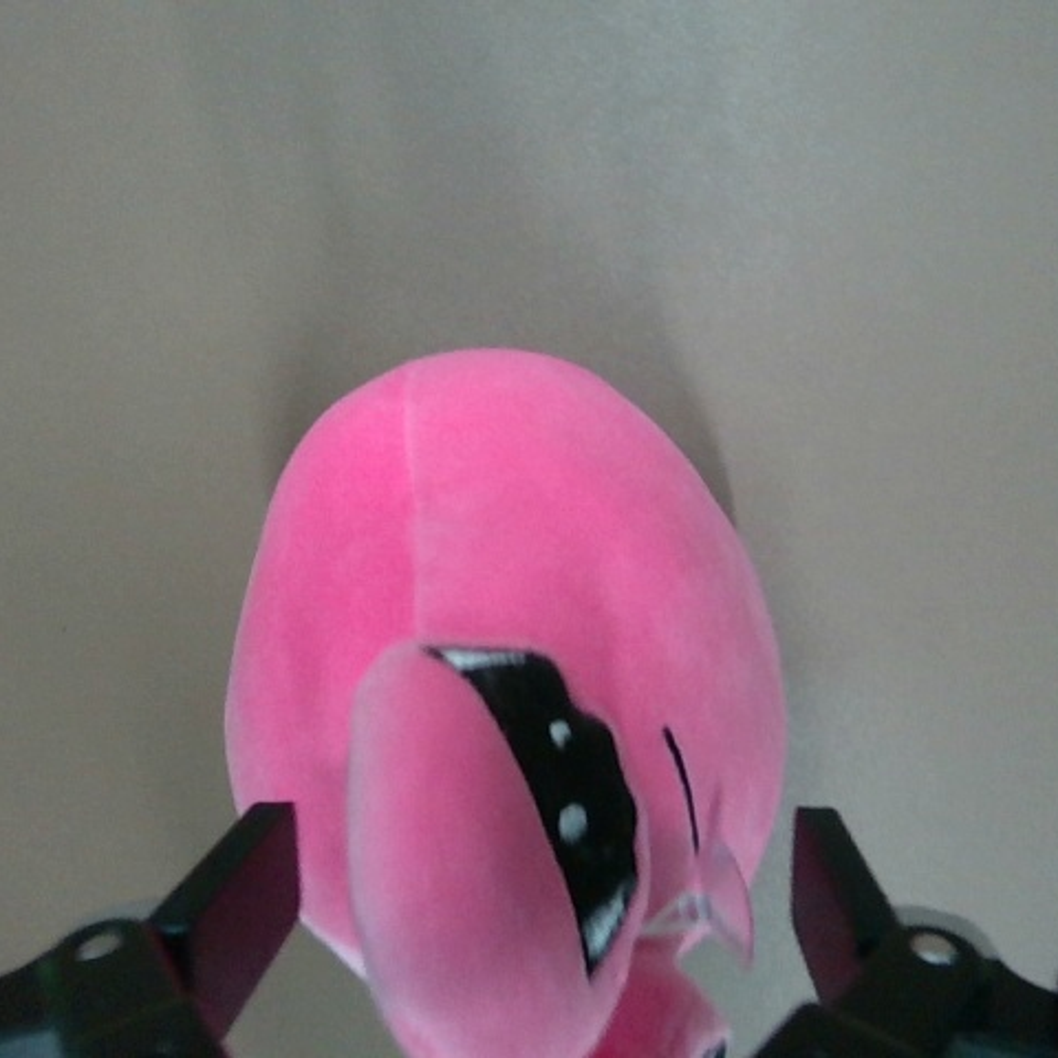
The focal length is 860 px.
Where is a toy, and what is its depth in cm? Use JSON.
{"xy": [486, 574], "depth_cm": 16.4}
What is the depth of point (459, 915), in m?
0.138
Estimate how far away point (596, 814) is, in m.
0.151
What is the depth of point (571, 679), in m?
0.162
